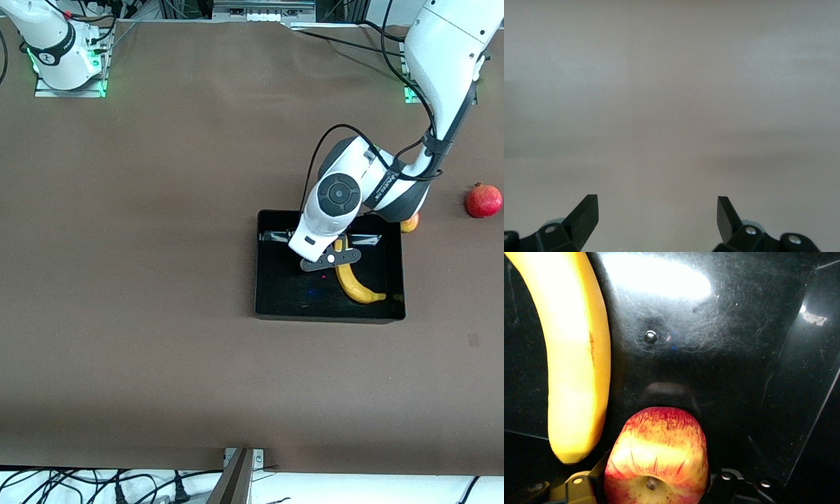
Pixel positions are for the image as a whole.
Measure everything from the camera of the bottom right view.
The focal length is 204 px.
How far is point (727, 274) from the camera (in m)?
0.142
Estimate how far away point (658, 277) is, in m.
0.143
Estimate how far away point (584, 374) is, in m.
0.127
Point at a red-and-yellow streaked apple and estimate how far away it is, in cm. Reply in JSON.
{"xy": [656, 457], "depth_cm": 10.8}
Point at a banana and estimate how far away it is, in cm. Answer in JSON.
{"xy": [573, 357], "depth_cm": 12.3}
